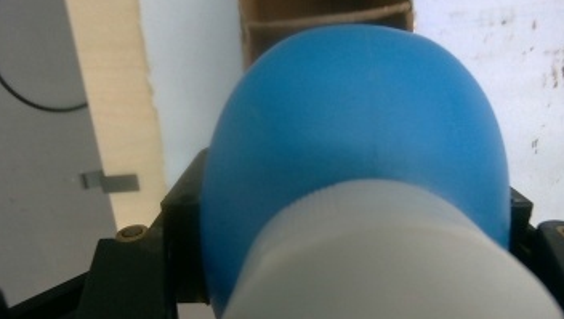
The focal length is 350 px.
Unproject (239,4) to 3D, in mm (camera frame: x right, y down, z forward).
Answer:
(-24, -89, 198)

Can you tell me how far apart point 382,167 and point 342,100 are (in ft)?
0.06

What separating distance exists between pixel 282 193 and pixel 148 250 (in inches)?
1.35

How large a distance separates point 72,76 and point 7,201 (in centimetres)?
49.7

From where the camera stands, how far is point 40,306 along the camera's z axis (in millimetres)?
81

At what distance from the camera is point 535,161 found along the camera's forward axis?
0.38m

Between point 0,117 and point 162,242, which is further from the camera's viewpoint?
point 0,117

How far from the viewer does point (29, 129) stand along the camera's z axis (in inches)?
44.09

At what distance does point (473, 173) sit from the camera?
0.09m

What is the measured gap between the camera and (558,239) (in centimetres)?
8.2

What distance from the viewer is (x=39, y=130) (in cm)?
112.0

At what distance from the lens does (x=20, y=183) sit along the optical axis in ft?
3.83

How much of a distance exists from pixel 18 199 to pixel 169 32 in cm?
114.2

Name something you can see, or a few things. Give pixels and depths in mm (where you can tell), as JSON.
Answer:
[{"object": "bottle", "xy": [356, 141], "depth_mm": 81}, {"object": "white cap", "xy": [388, 276]}]

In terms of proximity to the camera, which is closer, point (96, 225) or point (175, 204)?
point (175, 204)

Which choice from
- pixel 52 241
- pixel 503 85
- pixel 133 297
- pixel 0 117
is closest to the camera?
pixel 133 297

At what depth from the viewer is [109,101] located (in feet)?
1.33

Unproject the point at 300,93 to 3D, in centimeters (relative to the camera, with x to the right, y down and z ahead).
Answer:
(0.5, -1.6, 8.5)
